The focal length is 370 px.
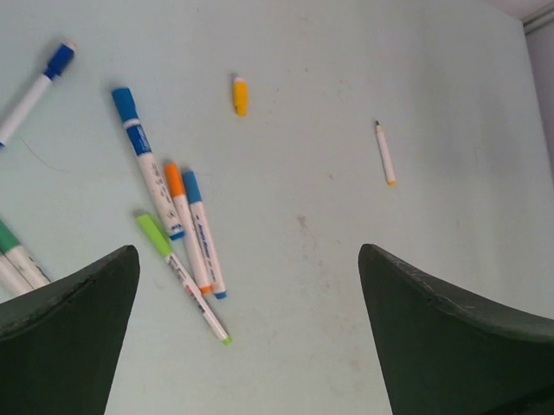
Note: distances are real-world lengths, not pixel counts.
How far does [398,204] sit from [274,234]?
19.9 centimetres

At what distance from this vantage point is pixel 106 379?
0.369 ft

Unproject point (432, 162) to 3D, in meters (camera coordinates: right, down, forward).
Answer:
(0.226, -0.067, 0.558)

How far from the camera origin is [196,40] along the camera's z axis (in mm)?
383

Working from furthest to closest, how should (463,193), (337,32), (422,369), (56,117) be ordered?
(463,193), (337,32), (56,117), (422,369)

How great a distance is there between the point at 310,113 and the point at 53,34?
274mm

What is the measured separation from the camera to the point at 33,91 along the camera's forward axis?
0.937 ft

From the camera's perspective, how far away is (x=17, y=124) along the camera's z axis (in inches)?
10.98

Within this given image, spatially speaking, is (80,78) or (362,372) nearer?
(80,78)

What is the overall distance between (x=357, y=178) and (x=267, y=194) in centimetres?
13.5

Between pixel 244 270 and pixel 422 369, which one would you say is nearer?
pixel 422 369

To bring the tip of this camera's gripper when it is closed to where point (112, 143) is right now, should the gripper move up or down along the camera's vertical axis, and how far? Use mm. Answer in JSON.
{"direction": "up", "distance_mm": 75}

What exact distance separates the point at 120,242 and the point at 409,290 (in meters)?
0.27

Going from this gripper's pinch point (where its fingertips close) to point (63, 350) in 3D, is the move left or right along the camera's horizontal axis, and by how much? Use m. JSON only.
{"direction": "left", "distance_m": 0.040}

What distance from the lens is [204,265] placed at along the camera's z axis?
33.7 cm

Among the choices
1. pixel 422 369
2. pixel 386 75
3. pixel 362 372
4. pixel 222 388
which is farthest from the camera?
pixel 386 75

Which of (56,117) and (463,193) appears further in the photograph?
(463,193)

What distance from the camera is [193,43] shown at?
1.247ft

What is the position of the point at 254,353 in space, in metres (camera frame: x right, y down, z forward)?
(-0.022, 0.141, 0.359)

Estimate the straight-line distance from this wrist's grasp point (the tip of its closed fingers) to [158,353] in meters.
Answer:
0.21

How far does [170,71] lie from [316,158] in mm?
188

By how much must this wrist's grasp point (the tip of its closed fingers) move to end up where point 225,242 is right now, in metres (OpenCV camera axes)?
(-0.039, 0.016, 0.213)

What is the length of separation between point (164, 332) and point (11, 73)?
250 mm

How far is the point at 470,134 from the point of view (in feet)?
2.04

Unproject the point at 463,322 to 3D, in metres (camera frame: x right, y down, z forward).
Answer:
(0.038, 0.024, 0.079)

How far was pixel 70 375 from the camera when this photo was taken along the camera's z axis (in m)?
0.09

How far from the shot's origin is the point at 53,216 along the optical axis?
0.29 metres
